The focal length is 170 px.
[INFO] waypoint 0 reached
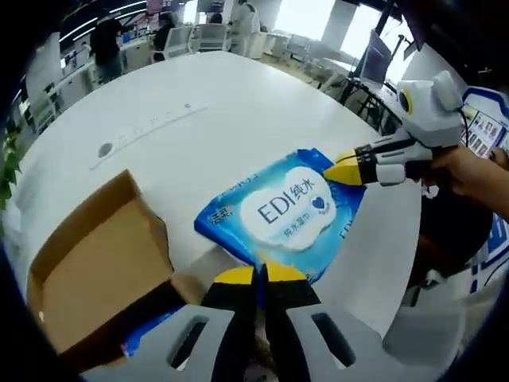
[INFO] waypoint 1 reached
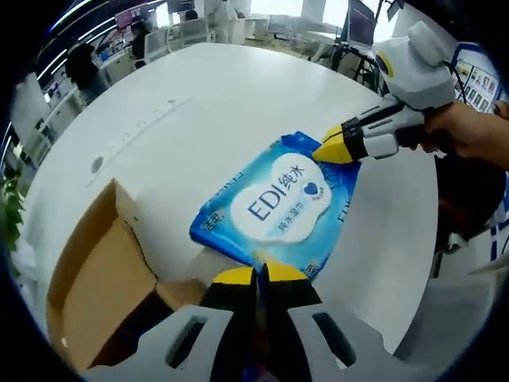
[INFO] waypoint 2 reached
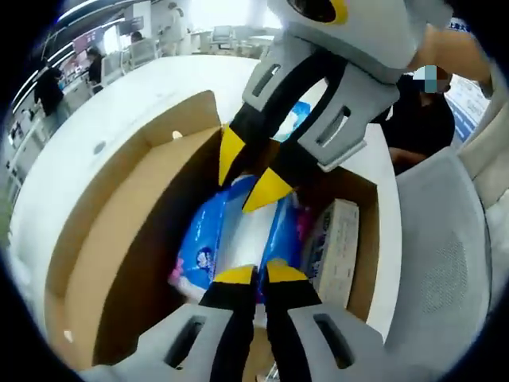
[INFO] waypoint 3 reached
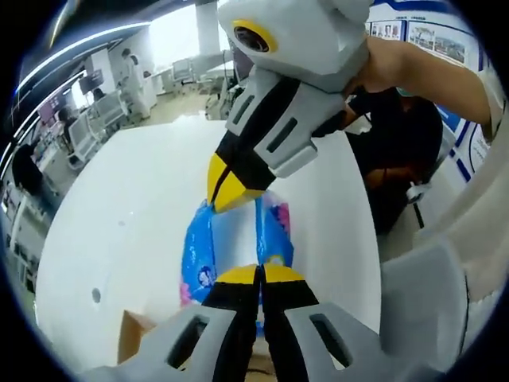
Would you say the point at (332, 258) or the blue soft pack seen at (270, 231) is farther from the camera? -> The point at (332, 258)
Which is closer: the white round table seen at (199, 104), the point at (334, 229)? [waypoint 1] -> The point at (334, 229)
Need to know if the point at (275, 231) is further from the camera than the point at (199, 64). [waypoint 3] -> No
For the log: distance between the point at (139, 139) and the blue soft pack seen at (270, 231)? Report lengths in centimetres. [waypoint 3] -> 74.2 cm
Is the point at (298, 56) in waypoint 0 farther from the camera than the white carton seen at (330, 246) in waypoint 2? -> Yes
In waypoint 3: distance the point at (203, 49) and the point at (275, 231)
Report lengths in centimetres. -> 482.3 cm
